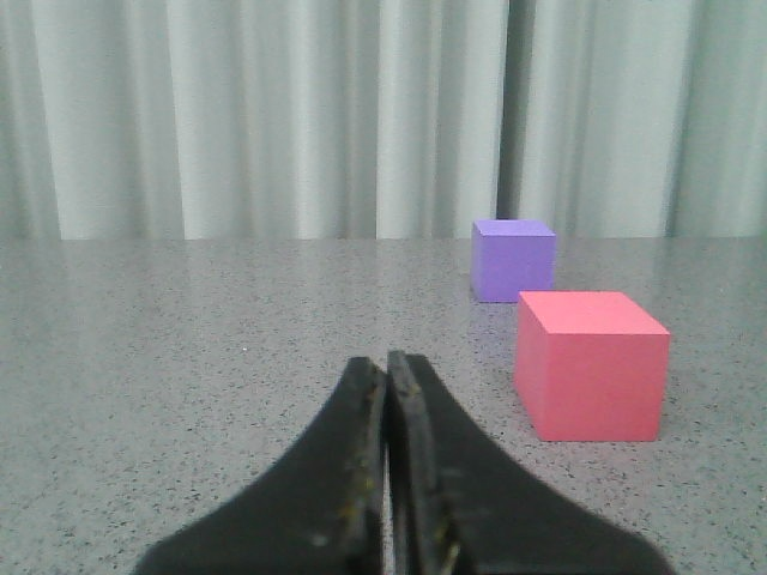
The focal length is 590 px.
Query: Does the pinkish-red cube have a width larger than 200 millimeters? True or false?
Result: false
